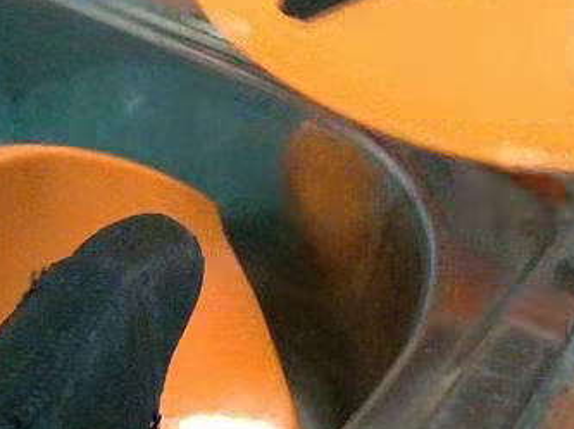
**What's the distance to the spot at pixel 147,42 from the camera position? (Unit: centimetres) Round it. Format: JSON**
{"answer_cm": 33}

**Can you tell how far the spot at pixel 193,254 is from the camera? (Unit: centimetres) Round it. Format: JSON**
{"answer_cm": 10}

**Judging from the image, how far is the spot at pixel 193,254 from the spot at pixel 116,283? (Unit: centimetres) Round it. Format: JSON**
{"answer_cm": 2}

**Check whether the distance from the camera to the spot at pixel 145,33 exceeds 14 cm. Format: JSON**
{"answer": true}

